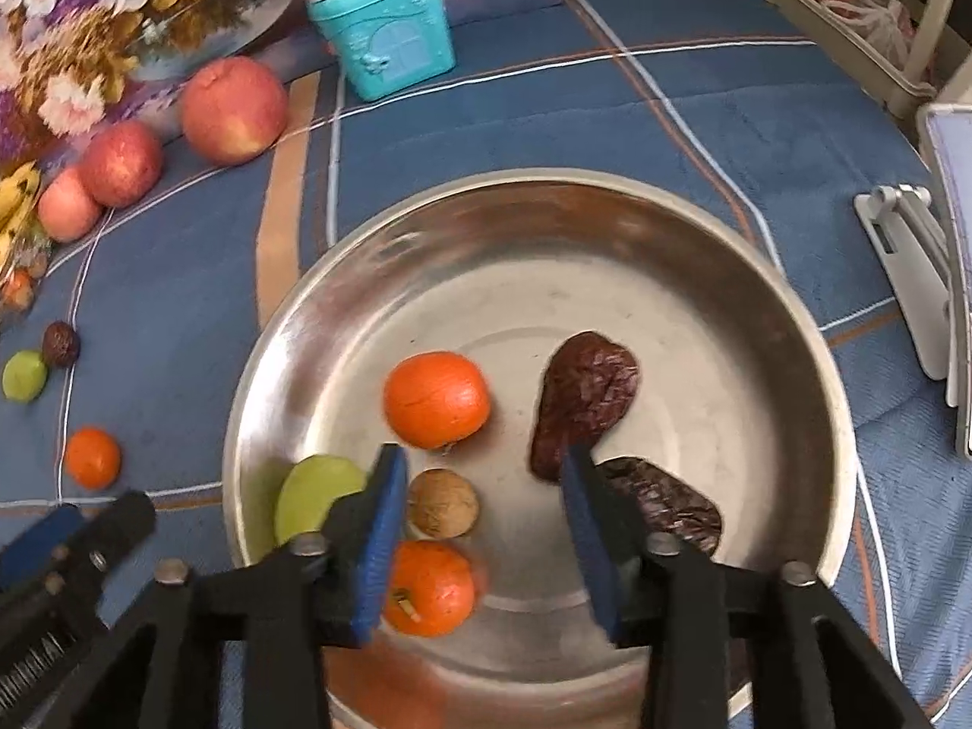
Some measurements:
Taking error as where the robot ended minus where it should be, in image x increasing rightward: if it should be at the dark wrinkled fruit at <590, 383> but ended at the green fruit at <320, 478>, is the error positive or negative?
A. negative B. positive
A

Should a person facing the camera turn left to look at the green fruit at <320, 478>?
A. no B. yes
A

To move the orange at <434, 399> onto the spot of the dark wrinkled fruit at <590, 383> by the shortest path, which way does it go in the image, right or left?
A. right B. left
A

